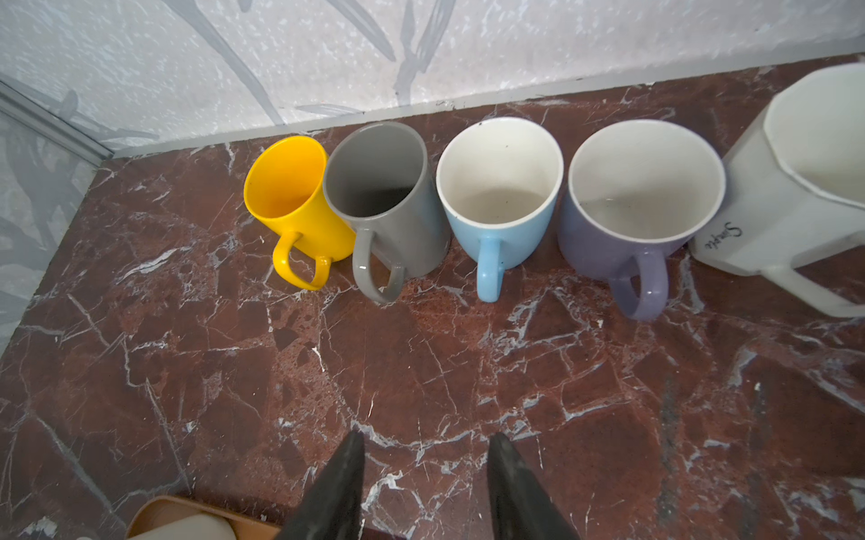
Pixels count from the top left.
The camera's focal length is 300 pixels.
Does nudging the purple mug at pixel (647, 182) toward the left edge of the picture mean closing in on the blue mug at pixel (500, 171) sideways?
Yes
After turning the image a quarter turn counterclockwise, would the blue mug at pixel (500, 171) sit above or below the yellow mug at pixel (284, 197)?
Above
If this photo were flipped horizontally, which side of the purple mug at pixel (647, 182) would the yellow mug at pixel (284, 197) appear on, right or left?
Right
